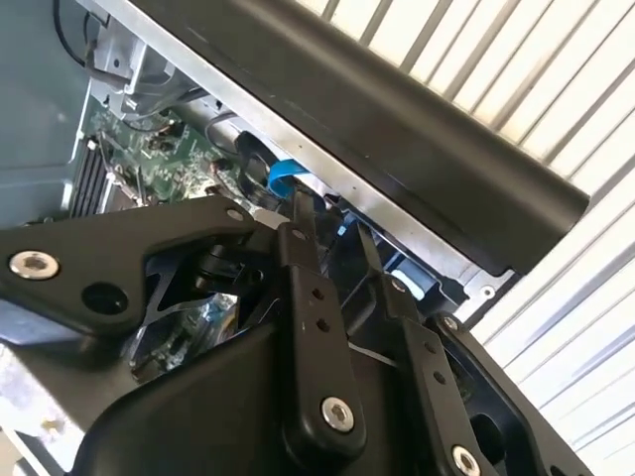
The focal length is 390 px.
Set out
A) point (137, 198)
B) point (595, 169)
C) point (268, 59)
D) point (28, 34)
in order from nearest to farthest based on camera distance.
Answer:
point (268, 59) → point (595, 169) → point (28, 34) → point (137, 198)

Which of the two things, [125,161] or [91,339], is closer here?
[91,339]

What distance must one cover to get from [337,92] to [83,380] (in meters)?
0.122

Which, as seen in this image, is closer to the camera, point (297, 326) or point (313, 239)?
point (297, 326)

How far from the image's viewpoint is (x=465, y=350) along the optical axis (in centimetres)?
10.6

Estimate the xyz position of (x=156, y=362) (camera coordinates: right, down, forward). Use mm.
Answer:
(-197, 156, 484)

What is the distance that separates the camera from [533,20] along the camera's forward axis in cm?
25.1

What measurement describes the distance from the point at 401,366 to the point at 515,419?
28 millimetres

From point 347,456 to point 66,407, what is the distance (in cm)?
4.4

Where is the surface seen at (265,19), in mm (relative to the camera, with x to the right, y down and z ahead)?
(-20, -85, 153)

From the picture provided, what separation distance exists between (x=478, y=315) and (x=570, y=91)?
195mm

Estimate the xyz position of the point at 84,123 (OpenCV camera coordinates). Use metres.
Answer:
(-0.261, -0.128, 0.439)

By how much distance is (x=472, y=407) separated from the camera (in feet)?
0.323

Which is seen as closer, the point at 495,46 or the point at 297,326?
the point at 297,326

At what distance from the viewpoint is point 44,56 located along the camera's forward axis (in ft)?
1.196

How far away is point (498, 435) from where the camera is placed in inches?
3.53

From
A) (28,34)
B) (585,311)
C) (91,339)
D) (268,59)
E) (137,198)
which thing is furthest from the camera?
(137,198)

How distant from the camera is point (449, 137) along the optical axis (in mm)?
136

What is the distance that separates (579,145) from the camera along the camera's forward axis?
257 millimetres

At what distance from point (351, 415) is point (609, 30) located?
0.287 meters

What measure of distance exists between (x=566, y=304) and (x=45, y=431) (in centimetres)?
31.7

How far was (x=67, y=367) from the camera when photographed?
65 millimetres

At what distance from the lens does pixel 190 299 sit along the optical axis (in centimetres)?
10.2
